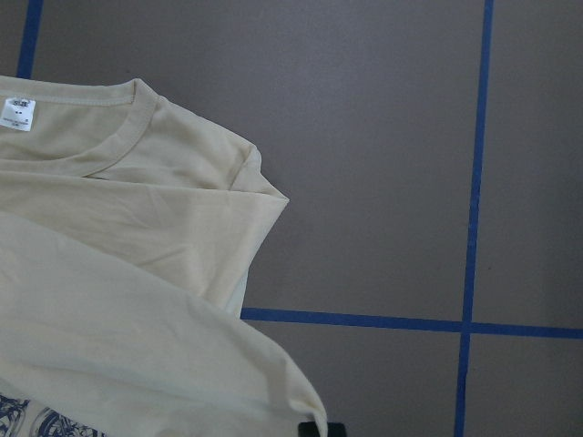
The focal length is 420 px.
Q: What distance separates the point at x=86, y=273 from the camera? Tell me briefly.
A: About 25.8 cm.
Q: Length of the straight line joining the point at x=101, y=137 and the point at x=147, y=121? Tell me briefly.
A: About 3.7 cm, straight-line.
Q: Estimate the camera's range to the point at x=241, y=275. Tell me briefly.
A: Maybe 35.1 cm.
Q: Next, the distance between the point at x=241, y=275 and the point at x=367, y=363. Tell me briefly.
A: It comes to 13.5 cm.
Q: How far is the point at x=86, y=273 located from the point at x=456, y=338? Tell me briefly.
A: Around 31.7 cm, point to point.
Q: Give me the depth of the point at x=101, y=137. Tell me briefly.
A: 33.4 cm or so.
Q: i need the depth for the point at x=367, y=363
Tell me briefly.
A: Close to 37.0 cm.
